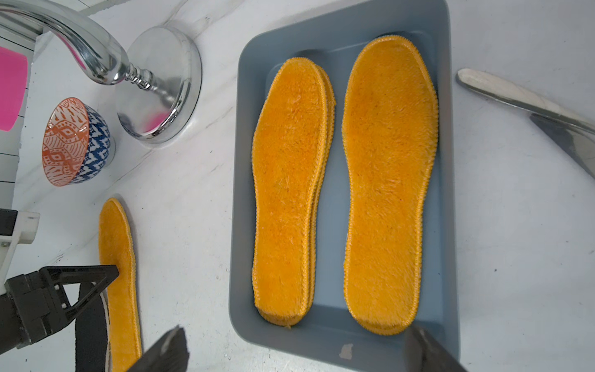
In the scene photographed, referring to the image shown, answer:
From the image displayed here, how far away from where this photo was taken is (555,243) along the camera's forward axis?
0.194m

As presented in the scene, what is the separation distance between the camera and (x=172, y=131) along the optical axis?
36.1cm

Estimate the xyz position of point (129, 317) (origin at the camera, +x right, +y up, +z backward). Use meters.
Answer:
(-0.221, -0.161, -0.363)

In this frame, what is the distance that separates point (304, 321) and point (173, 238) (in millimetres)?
196

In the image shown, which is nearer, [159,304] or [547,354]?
[547,354]

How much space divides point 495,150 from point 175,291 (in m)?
0.362

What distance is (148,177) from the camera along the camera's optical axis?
38.5cm

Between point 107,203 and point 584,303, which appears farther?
point 107,203

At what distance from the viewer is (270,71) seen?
0.308 m

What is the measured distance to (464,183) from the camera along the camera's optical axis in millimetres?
221

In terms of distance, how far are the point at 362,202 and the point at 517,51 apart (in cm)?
16.0

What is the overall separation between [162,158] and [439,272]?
13.75 inches

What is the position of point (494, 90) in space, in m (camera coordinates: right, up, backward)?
(0.153, 0.069, -0.215)

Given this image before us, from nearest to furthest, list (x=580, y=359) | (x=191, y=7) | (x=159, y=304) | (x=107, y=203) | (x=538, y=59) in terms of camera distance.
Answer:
(x=580, y=359), (x=538, y=59), (x=159, y=304), (x=191, y=7), (x=107, y=203)

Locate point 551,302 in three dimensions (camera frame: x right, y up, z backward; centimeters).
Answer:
(17.5, -7.5, -19.1)

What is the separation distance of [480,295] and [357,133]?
15.2cm

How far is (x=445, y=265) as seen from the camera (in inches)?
8.51

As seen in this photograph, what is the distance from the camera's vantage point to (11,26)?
22.67 inches

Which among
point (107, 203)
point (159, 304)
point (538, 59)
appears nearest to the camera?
point (538, 59)

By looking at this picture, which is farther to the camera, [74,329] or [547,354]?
[74,329]

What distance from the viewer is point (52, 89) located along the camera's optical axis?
1.742 feet

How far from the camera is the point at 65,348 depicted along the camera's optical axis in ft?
1.409

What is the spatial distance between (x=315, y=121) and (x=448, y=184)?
12.1 cm
